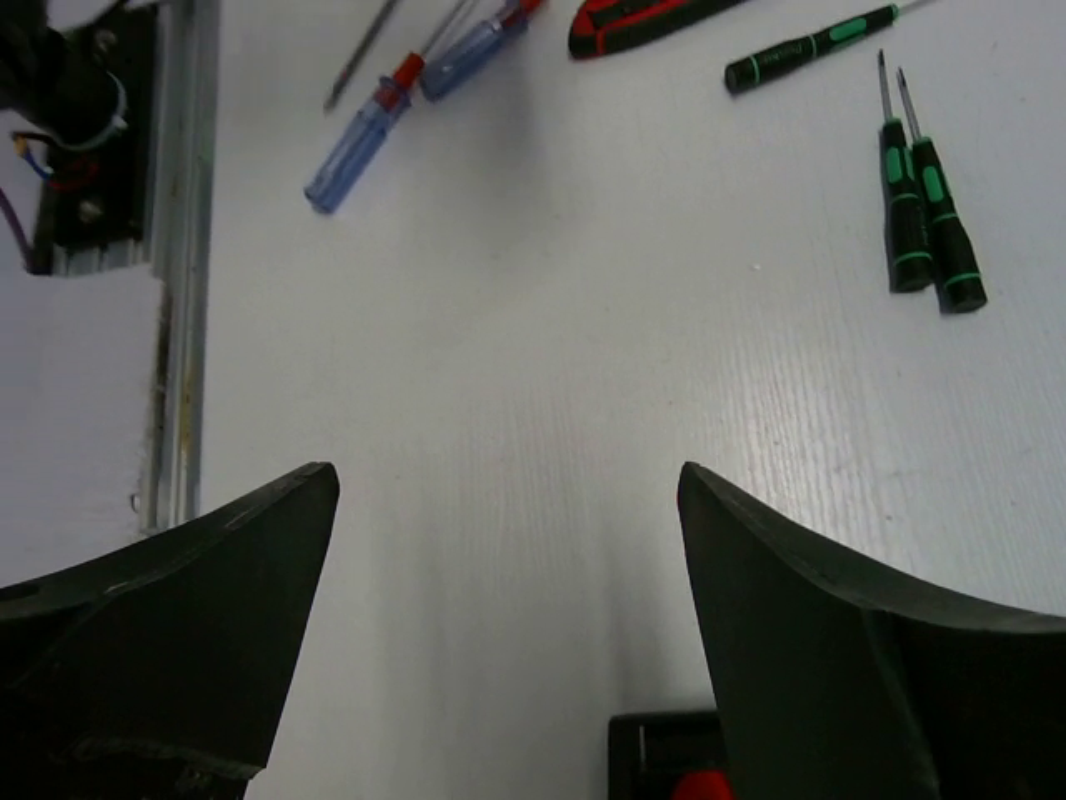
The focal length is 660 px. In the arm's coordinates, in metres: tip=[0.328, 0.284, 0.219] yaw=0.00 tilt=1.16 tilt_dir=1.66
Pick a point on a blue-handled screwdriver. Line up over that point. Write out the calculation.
Blue-handled screwdriver: at (463, 59)
Going straight down, the gripper lands at: (600, 543)
Offset right in the image: about -0.081 m
Offset up in the image: about 0.308 m
Image right, in the arm's axes = (cos(yaw), sin(yaw)) = (cos(0.00), sin(0.00)) = (1.000, 0.000)
Image up, in the arm's axes = (-sin(yaw), cos(yaw)) = (0.000, 1.000)
Move = offset right * image right + offset up * image up = -0.081 * (1.000, 0.000) + 0.308 * (0.000, 1.000) = (-0.081, 0.308) m
Goal = tip + move = (0.328, 0.284) + (-0.081, 0.308) = (0.247, 0.592) m
Length of the move = sqrt((-0.081)^2 + 0.308^2) = 0.318 m
Lined up before the move (within 0.02 m)? 0.318 >= 0.02, so no
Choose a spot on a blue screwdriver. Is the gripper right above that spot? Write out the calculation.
Blue screwdriver: at (363, 137)
Going straight down, the gripper lands at: (600, 543)
Offset right in the image: about -0.148 m
Offset up in the image: about 0.259 m
Image right, in the arm's axes = (cos(yaw), sin(yaw)) = (cos(0.00), sin(0.00)) = (1.000, 0.000)
Image up, in the arm's axes = (-sin(yaw), cos(yaw)) = (0.000, 1.000)
Move = offset right * image right + offset up * image up = -0.148 * (1.000, 0.000) + 0.259 * (0.000, 1.000) = (-0.148, 0.259) m
Goal = tip + move = (0.328, 0.284) + (-0.148, 0.259) = (0.180, 0.543) m
Length of the move = sqrt((-0.148)^2 + 0.259^2) = 0.298 m
Lined up (within 0.02 m)? 0.298 >= 0.02, so no
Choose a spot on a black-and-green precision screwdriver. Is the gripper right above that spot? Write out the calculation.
Black-and-green precision screwdriver: at (905, 212)
Going straight down, the gripper lands at: (600, 543)
Offset right in the image: about 0.163 m
Offset up in the image: about 0.164 m
Image right, in the arm's axes = (cos(yaw), sin(yaw)) = (cos(0.00), sin(0.00)) = (1.000, 0.000)
Image up, in the arm's axes = (-sin(yaw), cos(yaw)) = (0.000, 1.000)
Move = offset right * image right + offset up * image up = 0.163 * (1.000, 0.000) + 0.164 * (0.000, 1.000) = (0.163, 0.164) m
Goal = tip + move = (0.328, 0.284) + (0.163, 0.164) = (0.491, 0.448) m
Length of the move = sqrt(0.163^2 + 0.164^2) = 0.231 m
Lined up (within 0.02 m)? 0.231 >= 0.02, so no
